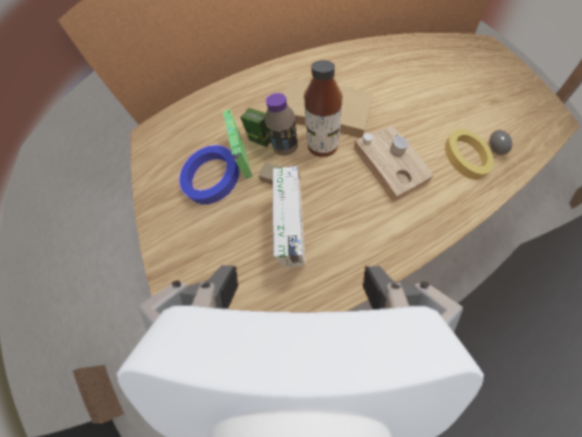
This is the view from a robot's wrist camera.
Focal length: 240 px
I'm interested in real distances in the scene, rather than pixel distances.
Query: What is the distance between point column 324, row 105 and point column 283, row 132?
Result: 8.5 centimeters
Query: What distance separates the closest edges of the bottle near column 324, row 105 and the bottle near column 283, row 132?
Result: 1.6 centimeters
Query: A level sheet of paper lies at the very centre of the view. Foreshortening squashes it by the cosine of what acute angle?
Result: 22 deg
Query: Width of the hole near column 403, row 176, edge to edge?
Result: 2.7 centimeters
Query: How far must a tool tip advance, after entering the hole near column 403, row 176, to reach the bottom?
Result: 1.4 centimeters
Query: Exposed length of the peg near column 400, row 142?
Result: 2.5 centimeters
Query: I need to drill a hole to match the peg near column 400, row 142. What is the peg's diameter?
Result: 2.6 centimeters
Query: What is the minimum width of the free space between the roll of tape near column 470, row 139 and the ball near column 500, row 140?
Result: 1.7 centimeters
